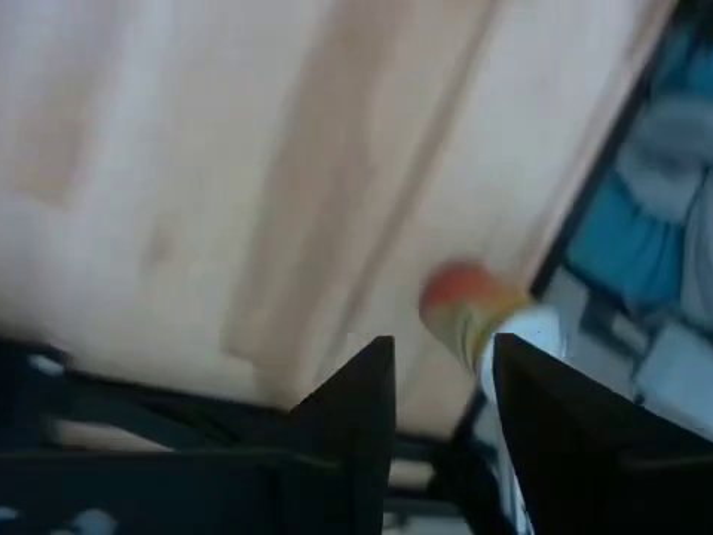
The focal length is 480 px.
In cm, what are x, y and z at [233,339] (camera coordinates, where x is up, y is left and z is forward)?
(-5.0, 8.4, 34.3)

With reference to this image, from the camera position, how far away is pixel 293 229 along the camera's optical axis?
12.88 inches

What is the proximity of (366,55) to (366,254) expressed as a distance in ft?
0.43

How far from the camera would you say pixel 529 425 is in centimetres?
8.1

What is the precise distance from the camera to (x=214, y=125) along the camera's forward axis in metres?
0.29

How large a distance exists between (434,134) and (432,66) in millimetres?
44

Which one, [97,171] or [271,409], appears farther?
[271,409]

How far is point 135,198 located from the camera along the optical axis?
11.58 inches

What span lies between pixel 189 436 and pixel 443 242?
0.22m

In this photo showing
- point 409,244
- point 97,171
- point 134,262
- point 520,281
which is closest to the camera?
point 97,171

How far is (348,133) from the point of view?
0.32 metres

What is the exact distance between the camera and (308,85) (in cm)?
29.8

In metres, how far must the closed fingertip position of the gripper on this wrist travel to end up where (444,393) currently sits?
0.33

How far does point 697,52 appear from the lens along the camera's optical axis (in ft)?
1.10

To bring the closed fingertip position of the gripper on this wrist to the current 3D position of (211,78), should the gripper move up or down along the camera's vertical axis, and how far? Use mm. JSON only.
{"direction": "up", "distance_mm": 128}

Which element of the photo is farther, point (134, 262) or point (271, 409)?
point (271, 409)

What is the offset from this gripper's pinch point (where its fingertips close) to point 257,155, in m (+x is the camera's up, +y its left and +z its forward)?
(0.089, 0.080, 0.196)

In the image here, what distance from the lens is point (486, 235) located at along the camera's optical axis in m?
0.37

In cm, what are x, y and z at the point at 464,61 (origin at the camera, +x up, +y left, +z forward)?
(13.9, -7.3, 31.9)

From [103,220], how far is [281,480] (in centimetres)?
29.7

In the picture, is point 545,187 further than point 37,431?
Yes

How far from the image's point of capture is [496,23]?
1.036 feet

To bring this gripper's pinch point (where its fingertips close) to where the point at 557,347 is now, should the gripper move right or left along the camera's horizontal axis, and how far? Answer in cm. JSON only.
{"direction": "right", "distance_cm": 11.0}

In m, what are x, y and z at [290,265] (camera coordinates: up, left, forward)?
(0.001, 0.044, 0.335)

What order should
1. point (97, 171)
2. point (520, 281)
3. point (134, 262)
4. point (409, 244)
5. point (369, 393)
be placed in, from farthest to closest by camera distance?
point (520, 281), point (409, 244), point (134, 262), point (97, 171), point (369, 393)

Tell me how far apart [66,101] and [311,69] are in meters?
0.13
